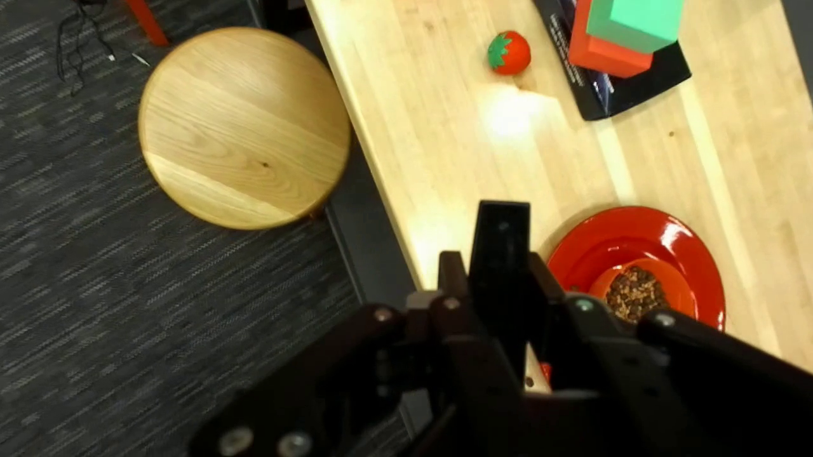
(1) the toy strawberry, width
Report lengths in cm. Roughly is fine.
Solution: 5 centimetres
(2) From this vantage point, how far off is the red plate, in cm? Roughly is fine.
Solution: 53 centimetres
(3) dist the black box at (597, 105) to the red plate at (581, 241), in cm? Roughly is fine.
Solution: 15 centimetres
